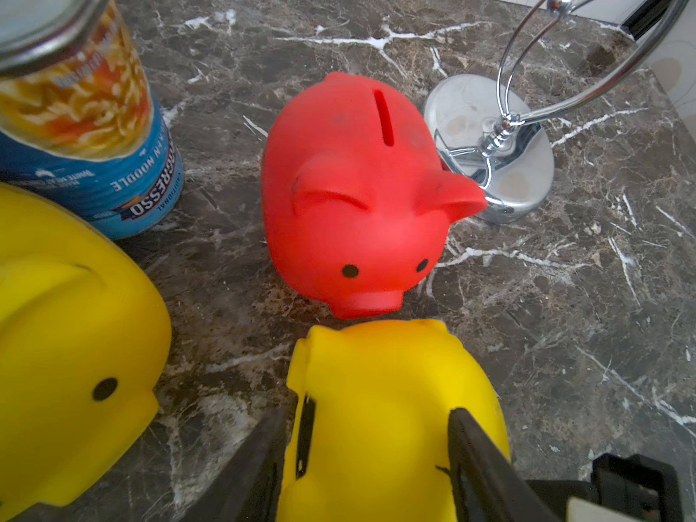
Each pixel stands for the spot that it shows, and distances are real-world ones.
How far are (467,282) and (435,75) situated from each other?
0.21 m

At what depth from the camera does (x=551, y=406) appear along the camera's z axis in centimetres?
22.1

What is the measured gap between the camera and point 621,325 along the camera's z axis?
266 mm

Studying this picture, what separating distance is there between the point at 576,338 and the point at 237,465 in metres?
0.29

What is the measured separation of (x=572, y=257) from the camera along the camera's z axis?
27.5 cm

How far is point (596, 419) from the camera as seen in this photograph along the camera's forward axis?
0.23 metres

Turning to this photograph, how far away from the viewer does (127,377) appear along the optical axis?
0.11 meters

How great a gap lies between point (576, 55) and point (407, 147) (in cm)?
46.1

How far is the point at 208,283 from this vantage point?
188 millimetres

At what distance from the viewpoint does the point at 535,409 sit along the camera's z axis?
8.57 inches

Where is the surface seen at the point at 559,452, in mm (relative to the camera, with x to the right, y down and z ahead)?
(161, 135, 212)

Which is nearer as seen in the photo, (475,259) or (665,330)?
(475,259)

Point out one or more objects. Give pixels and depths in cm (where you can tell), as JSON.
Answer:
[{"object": "blue-labelled soup can", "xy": [63, 113], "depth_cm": 10.8}, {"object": "red piggy bank", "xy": [347, 193], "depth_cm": 10.4}, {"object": "yellow piggy bank", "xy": [384, 405]}]

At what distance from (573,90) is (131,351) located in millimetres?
514

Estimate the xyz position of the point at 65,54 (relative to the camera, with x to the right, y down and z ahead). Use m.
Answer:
(-0.089, -0.061, 0.097)

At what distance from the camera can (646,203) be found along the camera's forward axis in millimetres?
335

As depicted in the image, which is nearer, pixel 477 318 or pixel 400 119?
pixel 400 119
